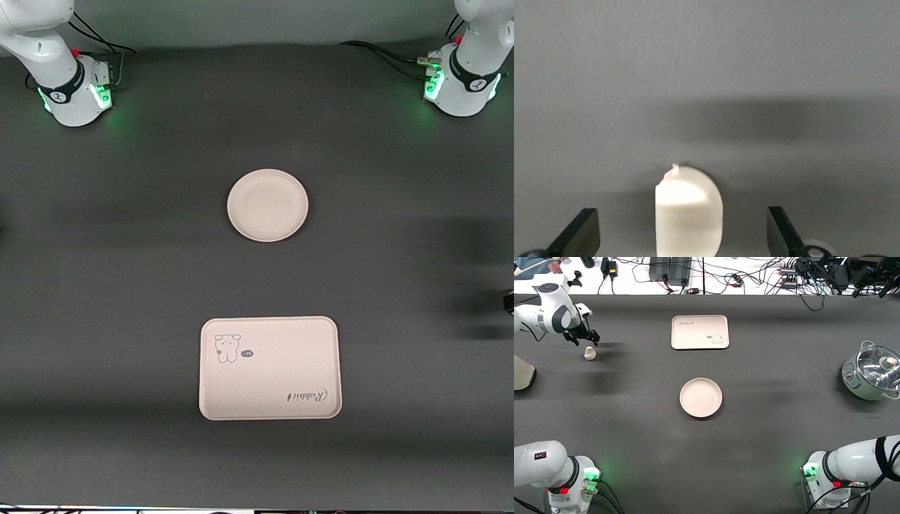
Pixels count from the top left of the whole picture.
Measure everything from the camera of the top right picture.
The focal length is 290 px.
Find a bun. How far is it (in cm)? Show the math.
Position in the image: (687, 218)
Opposite edges: (655, 218), (722, 218)
Size in the image = 722 - 655 = 67 px
Physical size ≈ 4.4 cm
Depth = focal length × physical size / size in the image = 290 × 4.4 / 67 = 19.0 cm
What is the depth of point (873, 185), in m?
0.197
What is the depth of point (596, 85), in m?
0.198
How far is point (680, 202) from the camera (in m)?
0.182
